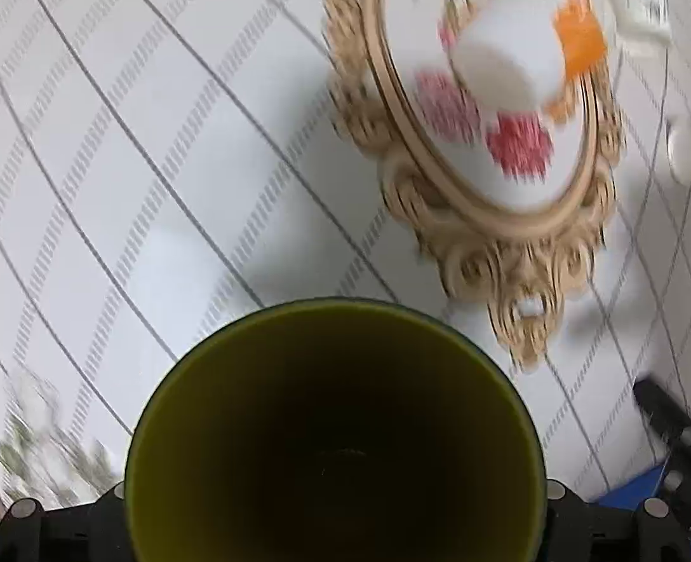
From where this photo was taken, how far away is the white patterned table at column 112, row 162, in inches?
Maybe 6in.

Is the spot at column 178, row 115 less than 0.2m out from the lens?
Yes

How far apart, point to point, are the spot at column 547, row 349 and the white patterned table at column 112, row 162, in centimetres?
Estimated: 24cm.

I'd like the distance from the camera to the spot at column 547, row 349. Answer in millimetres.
It's roughly 185mm from the lens.

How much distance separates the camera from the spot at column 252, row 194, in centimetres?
The depth is 16cm.

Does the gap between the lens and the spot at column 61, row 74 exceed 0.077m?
Yes

